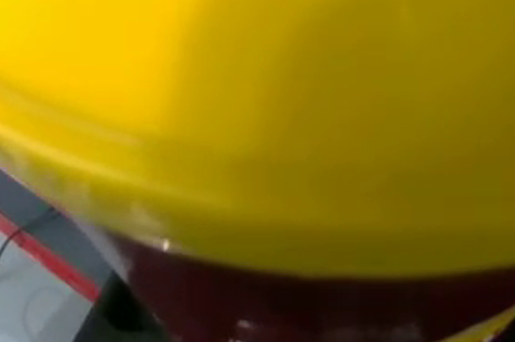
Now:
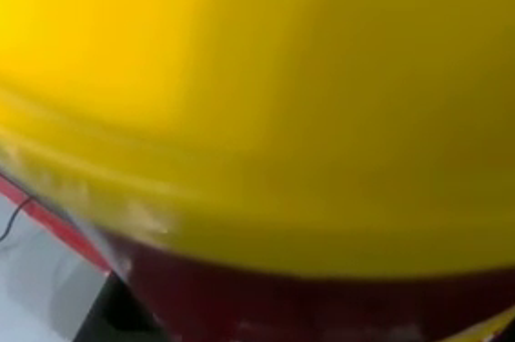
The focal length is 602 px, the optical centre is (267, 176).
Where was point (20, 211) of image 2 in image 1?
[10, 242]
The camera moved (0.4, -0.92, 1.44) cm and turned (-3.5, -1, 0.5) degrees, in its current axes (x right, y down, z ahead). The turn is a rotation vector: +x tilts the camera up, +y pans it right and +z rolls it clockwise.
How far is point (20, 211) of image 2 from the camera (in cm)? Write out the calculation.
Same point in image 1: (10, 242)
Lens distortion: small
Corrected for the turn = (10, 242) rotated by (3.5, 1, -0.5) degrees = (24, 207)
Shift in x = 24 − 20 = 4 px, too small to triangulate
Depth ≈ 131.1 cm
